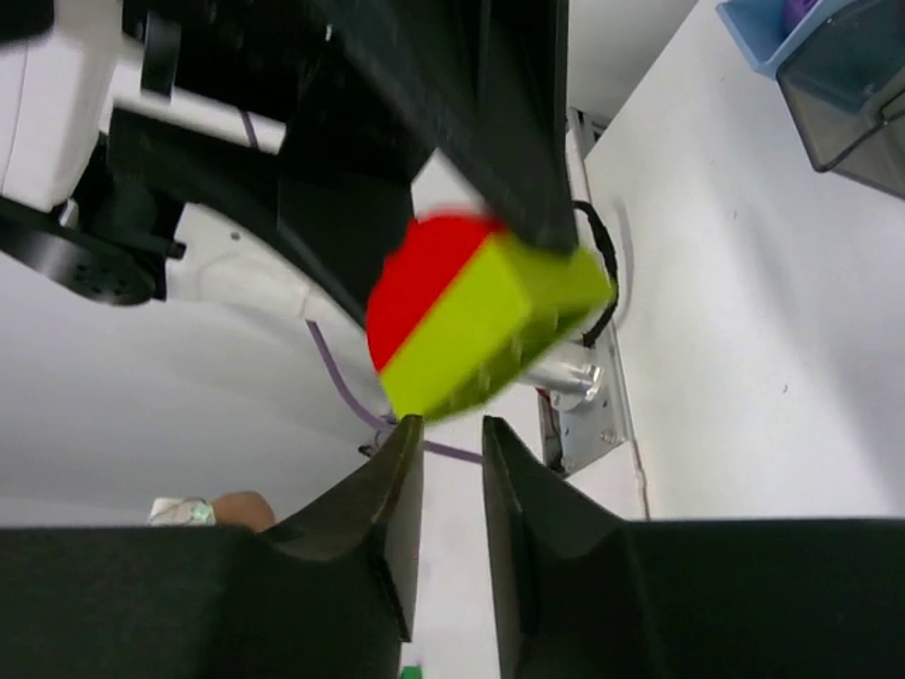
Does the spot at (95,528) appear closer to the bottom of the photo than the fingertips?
yes

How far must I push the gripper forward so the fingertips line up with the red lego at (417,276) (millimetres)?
25 millimetres

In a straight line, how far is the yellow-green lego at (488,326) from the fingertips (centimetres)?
3.7 centimetres

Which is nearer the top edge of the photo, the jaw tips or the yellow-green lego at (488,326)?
the yellow-green lego at (488,326)

